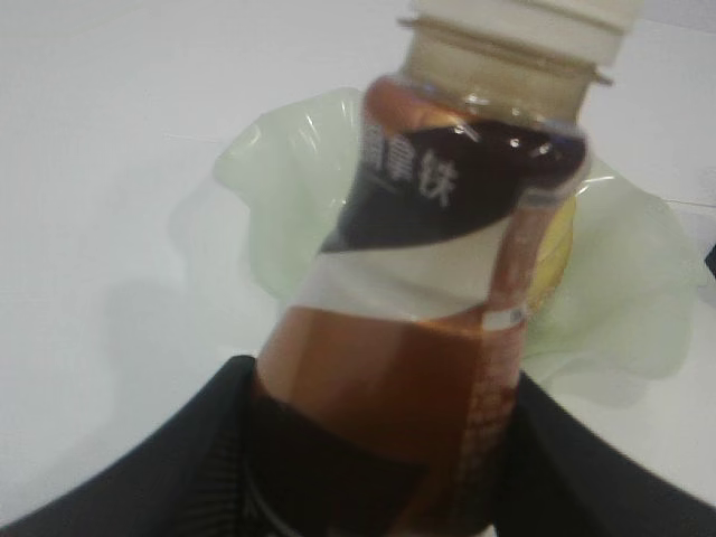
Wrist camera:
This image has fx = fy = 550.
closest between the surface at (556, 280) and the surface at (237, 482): the surface at (237, 482)
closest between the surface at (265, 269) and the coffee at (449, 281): the coffee at (449, 281)
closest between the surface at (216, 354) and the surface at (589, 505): the surface at (589, 505)
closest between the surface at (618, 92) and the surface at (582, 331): the surface at (582, 331)
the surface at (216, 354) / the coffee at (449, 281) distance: 158 millimetres
